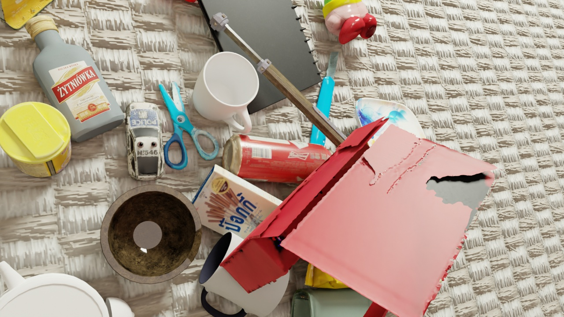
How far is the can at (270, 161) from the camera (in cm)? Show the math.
Endpoints: (224, 145), (328, 157)
Real size ~ 16.2 cm
Size in pixels = sqrt((328 - 224)**2 + (157 - 145)**2) = 105 px
Focal length ~ 400 px
Depth = focal length * real size / size in pixels = 400 * 16.2 / 105 = 61.7 cm
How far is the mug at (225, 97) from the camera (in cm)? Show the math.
Endpoints: (236, 53), (237, 130)
Real size ~ 11.4 cm
Size in pixels = sqrt((237 - 236)**2 + (130 - 53)**2) = 77 px
Depth = focal length * real size / size in pixels = 400 * 11.4 / 77 = 59.2 cm
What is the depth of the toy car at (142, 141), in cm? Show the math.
Endpoints: (142, 102), (146, 180)
Real size ~ 10.7 cm
Size in pixels = sqrt((146 - 142)**2 + (180 - 102)**2) = 78 px
Depth = focal length * real size / size in pixels = 400 * 10.7 / 78 = 54.9 cm
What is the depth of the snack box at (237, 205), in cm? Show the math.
Endpoints: (199, 188), (260, 223)
Real size ~ 10.1 cm
Size in pixels = sqrt((260 - 199)**2 + (223 - 188)**2) = 70 px
Depth = focal length * real size / size in pixels = 400 * 10.1 / 70 = 57.7 cm
